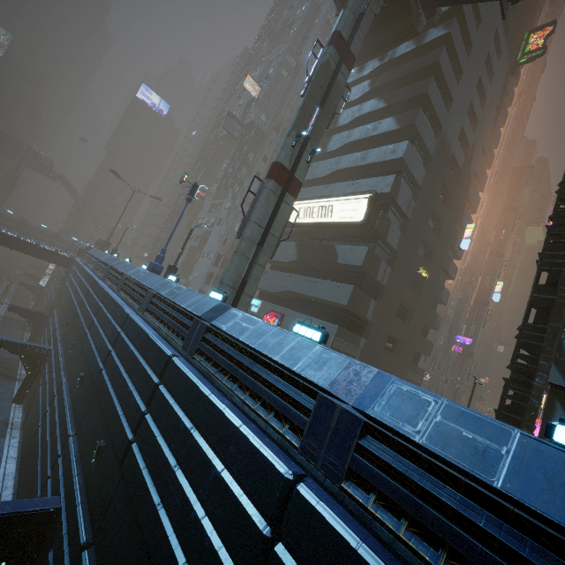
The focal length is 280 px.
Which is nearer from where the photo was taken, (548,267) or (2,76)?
(548,267)

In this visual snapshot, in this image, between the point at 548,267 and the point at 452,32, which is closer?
the point at 548,267

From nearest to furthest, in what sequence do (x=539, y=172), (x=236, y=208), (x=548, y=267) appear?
(x=548, y=267) → (x=236, y=208) → (x=539, y=172)

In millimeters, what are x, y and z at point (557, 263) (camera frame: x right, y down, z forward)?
(13096, -904, 13453)

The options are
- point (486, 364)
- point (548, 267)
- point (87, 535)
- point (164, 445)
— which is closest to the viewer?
point (164, 445)

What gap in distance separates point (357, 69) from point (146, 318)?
32.9 m

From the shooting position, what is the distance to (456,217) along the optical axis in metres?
29.3

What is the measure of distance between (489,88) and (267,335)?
125 feet

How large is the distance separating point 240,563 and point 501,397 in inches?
528

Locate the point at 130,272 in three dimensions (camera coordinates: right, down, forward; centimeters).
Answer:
(-1038, -69, 1925)

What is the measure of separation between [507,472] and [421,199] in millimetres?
24242

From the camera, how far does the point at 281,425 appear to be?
5863 millimetres

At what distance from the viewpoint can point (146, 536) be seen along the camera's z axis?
21.8 ft

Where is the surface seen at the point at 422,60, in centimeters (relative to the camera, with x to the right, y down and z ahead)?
(1176, -1867, 2375)

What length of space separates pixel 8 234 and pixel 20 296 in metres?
30.2

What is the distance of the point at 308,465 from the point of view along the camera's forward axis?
5.07 meters

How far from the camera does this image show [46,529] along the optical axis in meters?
10.2

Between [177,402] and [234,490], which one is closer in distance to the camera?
[234,490]

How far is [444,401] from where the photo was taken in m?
4.58

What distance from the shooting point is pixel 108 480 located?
30.6ft

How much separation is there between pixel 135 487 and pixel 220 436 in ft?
12.2

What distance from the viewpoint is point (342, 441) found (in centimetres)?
482

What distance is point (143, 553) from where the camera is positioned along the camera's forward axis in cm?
681
